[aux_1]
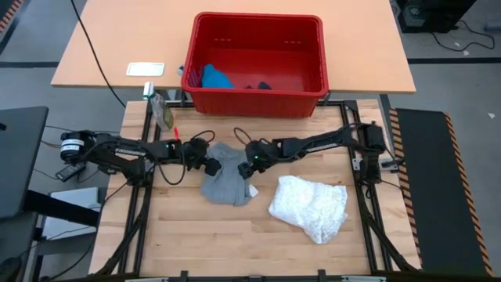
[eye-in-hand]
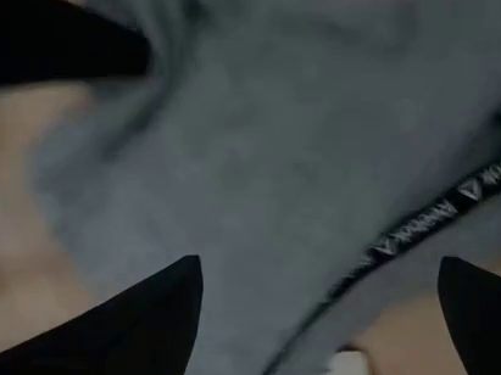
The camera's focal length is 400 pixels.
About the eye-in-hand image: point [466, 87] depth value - 0.13 meters.
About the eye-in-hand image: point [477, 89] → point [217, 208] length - 0.13 meters.
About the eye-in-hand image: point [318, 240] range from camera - 0.17 meters.
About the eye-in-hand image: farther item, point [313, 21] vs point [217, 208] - Point [217, 208].
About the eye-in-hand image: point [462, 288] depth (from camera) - 0.09 meters.
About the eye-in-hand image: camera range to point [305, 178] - 0.17 meters.
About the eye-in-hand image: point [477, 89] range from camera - 0.13 meters.
